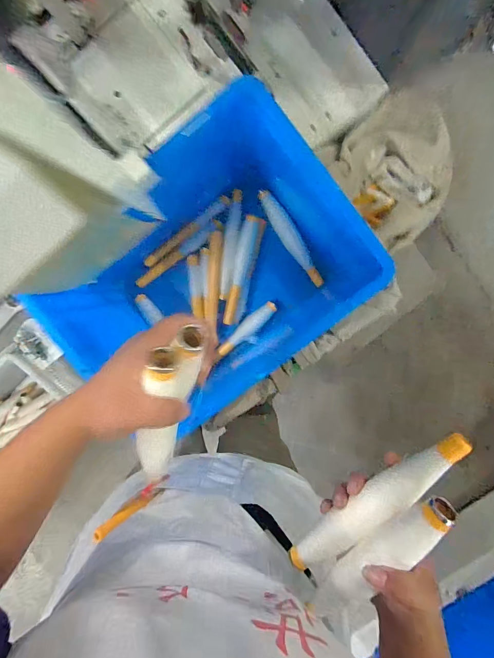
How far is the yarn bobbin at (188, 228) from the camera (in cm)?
68.2
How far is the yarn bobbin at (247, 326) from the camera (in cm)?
70.0
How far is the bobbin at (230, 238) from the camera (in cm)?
66.6
